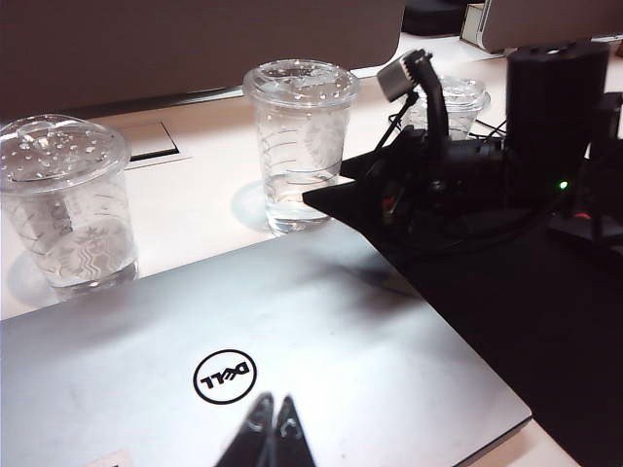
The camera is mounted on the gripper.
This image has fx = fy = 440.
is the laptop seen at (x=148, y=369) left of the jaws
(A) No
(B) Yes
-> (B) Yes
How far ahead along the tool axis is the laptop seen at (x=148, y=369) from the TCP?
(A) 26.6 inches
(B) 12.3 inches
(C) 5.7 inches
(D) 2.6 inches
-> (C) 5.7 inches
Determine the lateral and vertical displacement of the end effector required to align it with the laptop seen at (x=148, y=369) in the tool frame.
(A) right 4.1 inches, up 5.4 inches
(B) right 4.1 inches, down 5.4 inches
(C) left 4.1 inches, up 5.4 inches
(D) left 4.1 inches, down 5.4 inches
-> (D) left 4.1 inches, down 5.4 inches
